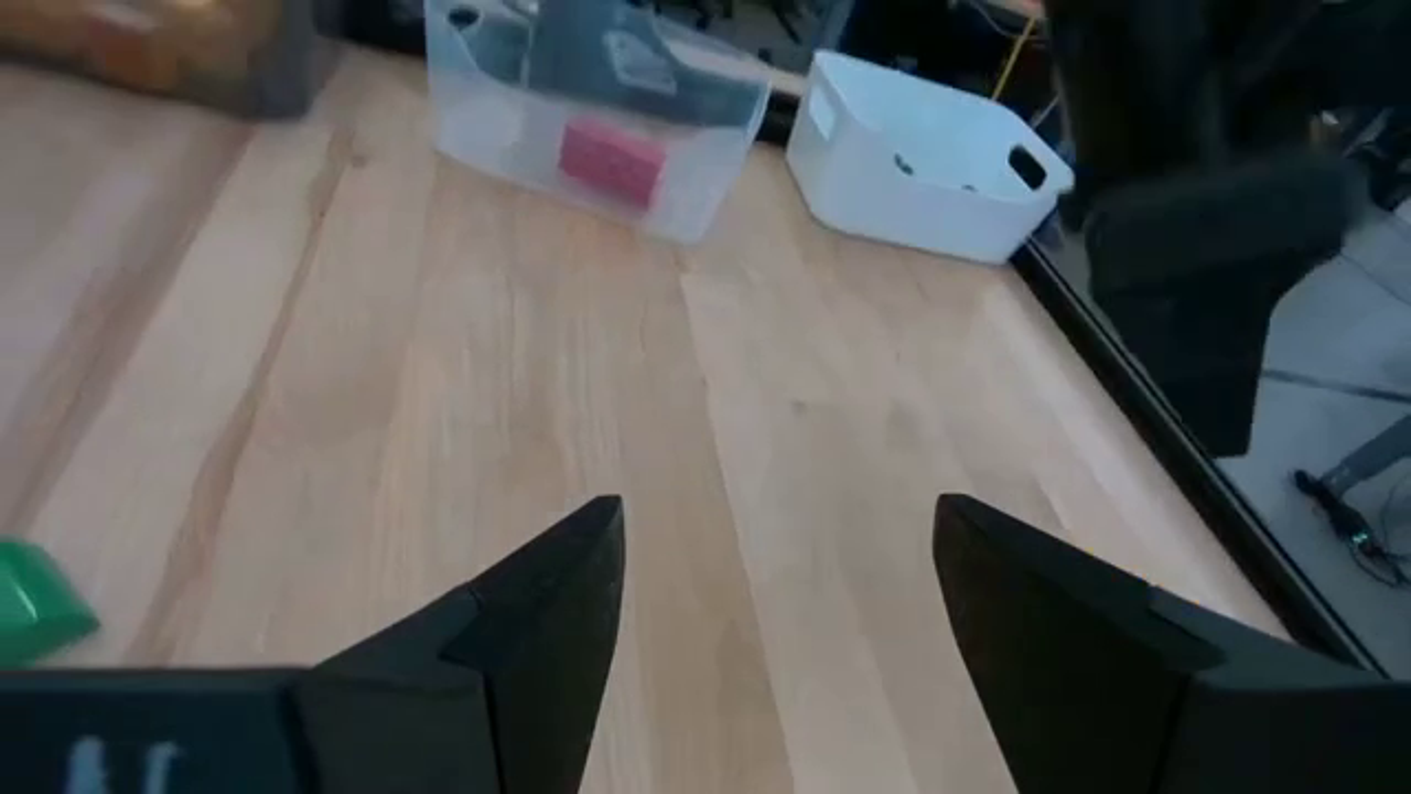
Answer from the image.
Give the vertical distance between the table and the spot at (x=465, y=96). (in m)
0.039 metres

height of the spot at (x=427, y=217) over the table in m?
0.000 metres

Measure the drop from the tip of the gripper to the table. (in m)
0.136 metres

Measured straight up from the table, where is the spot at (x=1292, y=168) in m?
0.191 metres

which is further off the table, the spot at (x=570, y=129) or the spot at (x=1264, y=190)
the spot at (x=1264, y=190)

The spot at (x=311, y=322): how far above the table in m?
0.000 metres

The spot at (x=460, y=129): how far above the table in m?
0.020 metres

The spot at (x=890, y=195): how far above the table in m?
0.038 metres

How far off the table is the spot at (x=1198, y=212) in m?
0.176 metres

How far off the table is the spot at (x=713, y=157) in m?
0.052 metres

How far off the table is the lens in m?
0.218 metres

